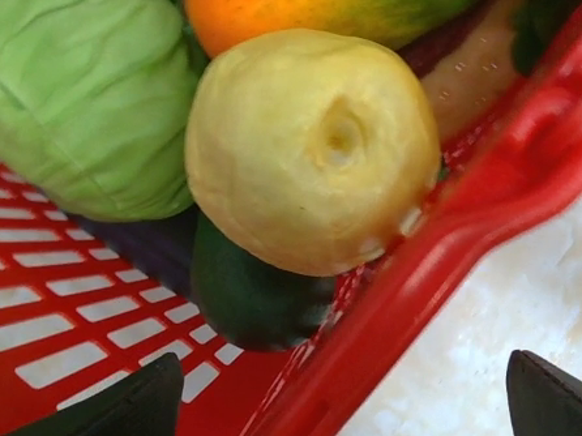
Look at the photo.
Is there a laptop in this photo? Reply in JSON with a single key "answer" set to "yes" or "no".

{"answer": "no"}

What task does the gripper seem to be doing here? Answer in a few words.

Handling produce in a basket

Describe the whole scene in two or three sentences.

A red plastic basket with slotted sides holds various produce, including a light green cabbage-like item, a large pale yellow round item and a dark green one beneath it. An orange and green item sits at the top, and a pale, mottled surface is visible outside the basket. Dark gripper fingertips show at the lower edge of the view.

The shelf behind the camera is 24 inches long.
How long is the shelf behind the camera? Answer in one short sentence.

The shelf behind the camera is 24 inches long.

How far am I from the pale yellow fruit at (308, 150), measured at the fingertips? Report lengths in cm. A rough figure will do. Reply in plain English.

The gap is 6cm.

